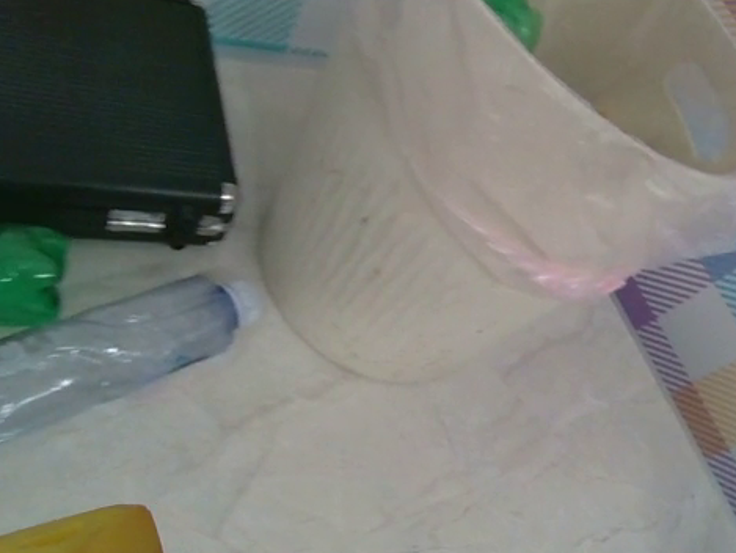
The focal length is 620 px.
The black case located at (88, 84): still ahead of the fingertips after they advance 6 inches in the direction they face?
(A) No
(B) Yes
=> (B)
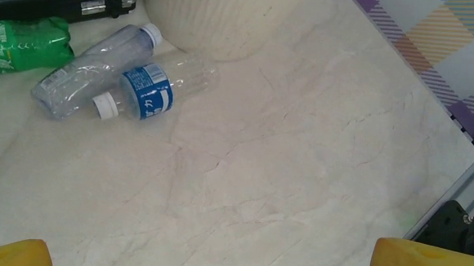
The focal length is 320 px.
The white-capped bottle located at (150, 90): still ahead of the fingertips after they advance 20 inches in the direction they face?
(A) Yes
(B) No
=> (B)
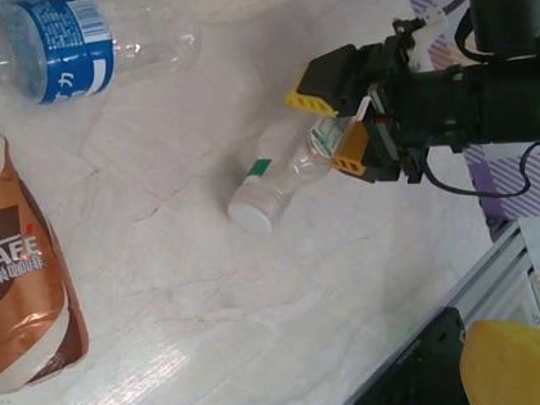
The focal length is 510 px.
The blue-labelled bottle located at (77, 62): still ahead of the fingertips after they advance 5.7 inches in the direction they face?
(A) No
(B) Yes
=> (B)
